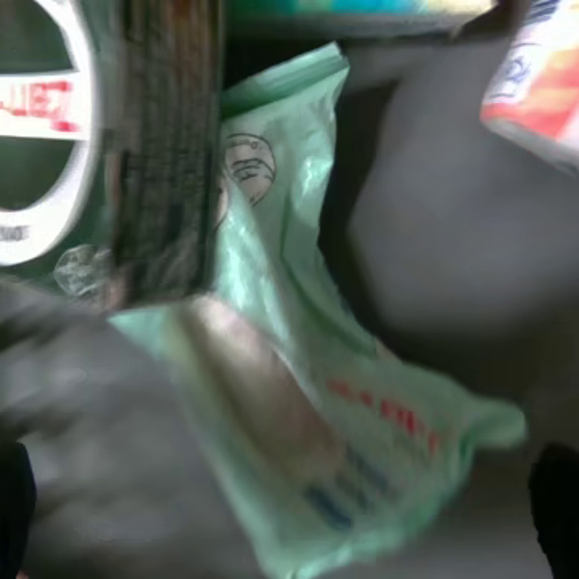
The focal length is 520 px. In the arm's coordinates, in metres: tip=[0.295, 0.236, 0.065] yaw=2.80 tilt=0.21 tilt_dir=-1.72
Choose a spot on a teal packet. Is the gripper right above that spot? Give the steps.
Teal packet: at (343, 433)
Where the gripper would land: (275, 441)
Offset right in the image ~ 0.014 m
Offset up in the image ~ 0.003 m
Image right, in the arm's axes = (cos(yaw), sin(yaw)) = (cos(2.80), sin(2.80)) = (-0.942, 0.335)
Image up, in the arm's axes = (-sin(yaw), cos(yaw)) = (-0.335, -0.942)
Move = offset right * image right + offset up * image up = 0.014 * (-0.942, 0.335) + 0.003 * (-0.335, -0.942) = (-0.014, 0.002) m
Target = tip + move = (0.295, 0.236) + (-0.014, 0.002) = (0.281, 0.238) m
Length of the move = sqrt((-0.014)**2 + 0.002**2) = 0.014 m
Lined up (within 0.02 m)? 0.014 < 0.02, so yes
